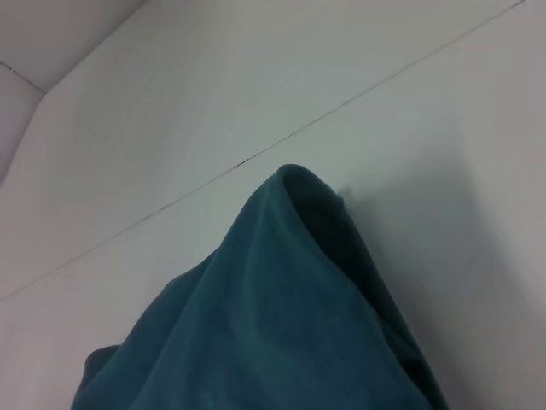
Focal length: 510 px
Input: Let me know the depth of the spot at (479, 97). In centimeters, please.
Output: 33 centimeters
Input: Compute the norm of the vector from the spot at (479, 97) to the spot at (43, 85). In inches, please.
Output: 43 inches
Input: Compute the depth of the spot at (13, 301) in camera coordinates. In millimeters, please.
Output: 685 millimeters
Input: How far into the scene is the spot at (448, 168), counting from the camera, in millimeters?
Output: 313 millimeters
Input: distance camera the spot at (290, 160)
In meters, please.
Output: 0.43 meters
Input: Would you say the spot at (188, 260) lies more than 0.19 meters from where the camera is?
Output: yes
